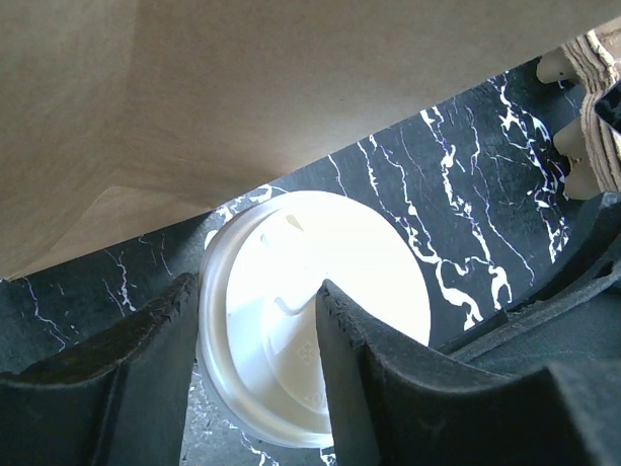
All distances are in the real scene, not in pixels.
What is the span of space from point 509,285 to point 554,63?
20.3 cm

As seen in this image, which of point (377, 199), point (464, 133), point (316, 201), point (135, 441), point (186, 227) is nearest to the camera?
point (135, 441)

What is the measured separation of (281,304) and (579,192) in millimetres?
355

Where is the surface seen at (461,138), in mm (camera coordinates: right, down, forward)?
(119, -75, 363)

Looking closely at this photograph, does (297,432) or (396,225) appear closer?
(297,432)

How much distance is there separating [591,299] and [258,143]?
0.375 feet

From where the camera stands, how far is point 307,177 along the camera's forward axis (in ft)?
0.963

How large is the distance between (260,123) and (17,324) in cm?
17.5

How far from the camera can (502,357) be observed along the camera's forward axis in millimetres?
147

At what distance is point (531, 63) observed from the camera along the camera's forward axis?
420mm

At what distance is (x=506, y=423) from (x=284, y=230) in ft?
0.374

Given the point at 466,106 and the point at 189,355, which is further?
the point at 466,106

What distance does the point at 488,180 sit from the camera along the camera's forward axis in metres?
0.369

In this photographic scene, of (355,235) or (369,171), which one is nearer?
(355,235)

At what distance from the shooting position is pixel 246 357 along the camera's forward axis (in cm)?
13.5

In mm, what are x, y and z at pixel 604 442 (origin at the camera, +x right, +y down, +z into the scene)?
(20, 14, 32)

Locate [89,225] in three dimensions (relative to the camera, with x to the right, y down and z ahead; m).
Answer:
(-0.098, -0.003, 0.185)

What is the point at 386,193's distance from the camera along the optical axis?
1.051 ft

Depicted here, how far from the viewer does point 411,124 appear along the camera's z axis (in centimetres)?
34.3

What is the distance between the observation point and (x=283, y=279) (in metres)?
0.145

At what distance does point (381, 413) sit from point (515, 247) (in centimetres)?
33.6

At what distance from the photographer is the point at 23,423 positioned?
0.042 m

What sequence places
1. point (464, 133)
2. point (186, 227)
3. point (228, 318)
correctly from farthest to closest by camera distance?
1. point (464, 133)
2. point (186, 227)
3. point (228, 318)
